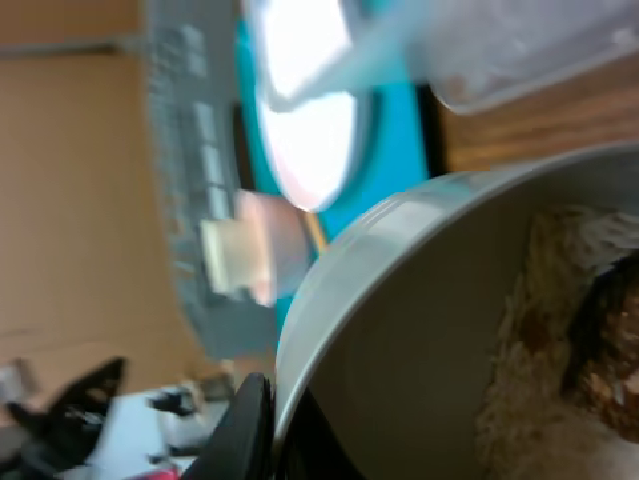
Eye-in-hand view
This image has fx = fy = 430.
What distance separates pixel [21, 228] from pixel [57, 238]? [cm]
8.4 centimetres

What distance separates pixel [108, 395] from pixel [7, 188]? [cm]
80.0 centimetres

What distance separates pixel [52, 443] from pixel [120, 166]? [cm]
79.5 centimetres

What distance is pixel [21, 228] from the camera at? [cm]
97.8 centimetres

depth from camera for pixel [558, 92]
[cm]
17.5 centimetres

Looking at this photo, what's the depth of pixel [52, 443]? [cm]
39.7 centimetres

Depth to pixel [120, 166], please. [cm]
104.7 centimetres

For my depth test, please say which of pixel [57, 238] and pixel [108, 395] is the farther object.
Pixel [57, 238]

